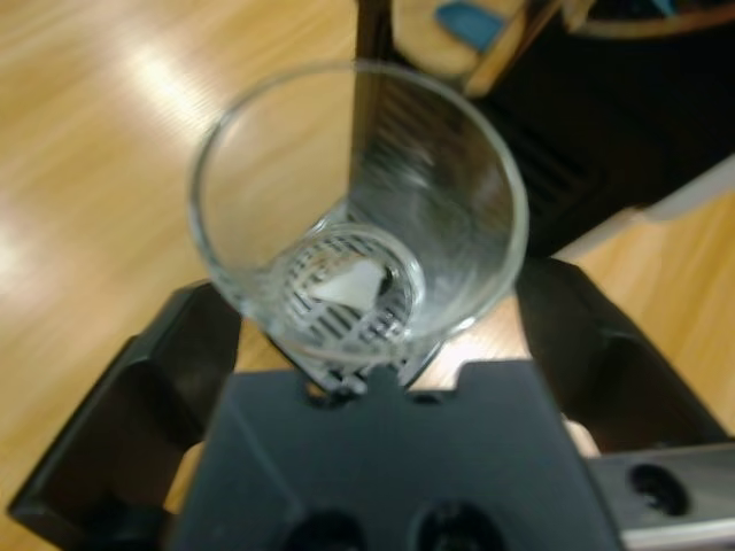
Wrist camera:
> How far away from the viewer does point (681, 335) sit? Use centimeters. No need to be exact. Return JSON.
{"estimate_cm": 20}
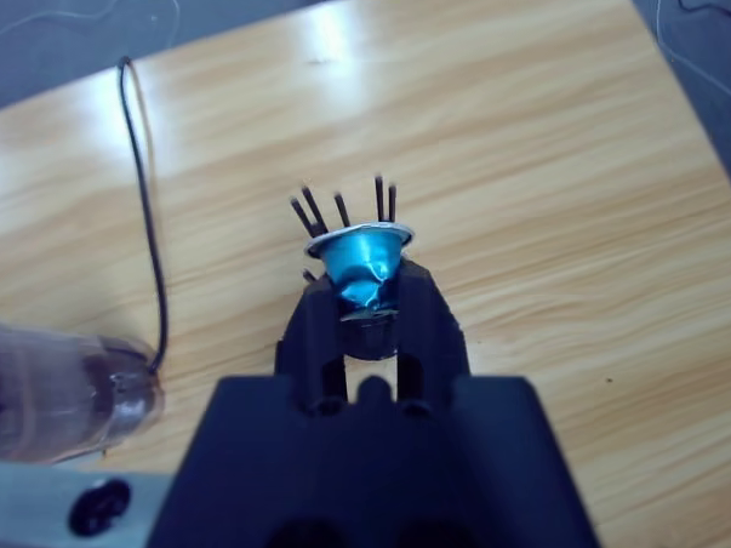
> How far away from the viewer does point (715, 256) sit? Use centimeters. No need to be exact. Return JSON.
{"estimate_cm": 35}
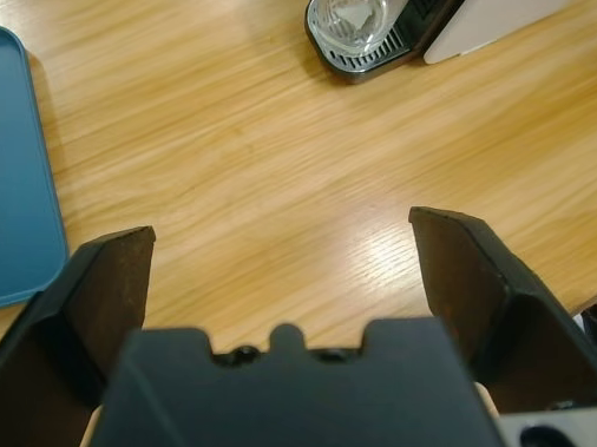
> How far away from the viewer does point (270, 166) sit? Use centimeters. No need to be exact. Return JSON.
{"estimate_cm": 32}
